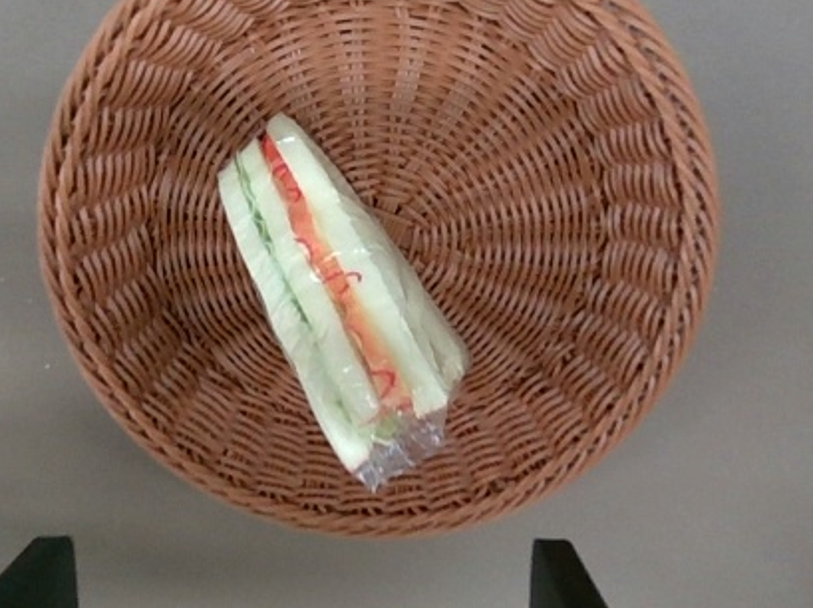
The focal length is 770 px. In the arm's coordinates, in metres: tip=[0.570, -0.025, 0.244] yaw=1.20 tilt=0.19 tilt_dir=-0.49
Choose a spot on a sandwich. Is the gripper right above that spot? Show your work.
Sandwich: pixel (338, 299)
Going straight down, the gripper lands at: (340, 309)
Offset right in the picture ≈ -0.001 m
Offset up in the picture ≈ 0.002 m
Picture right, in the arm's axes = (cos(yaw), sin(yaw)) = (cos(1.20), sin(1.20)) = (0.362, 0.932)
Picture up, in the arm's axes = (-sin(yaw), cos(yaw)) = (-0.932, 0.362)
Move = offset right · picture right + offset up · picture up = -0.001 · (0.362, 0.932) + 0.002 · (-0.932, 0.362) = (-0.002, 0.000) m
New position = tip + move = (0.570, -0.025) + (-0.002, 0.000) = (0.568, -0.025) m
Length of the move = √((-0.002)² + 0.000²) = 0.002 m
Lined up (within 0.02 m)? 0.002 < 0.02, so yes
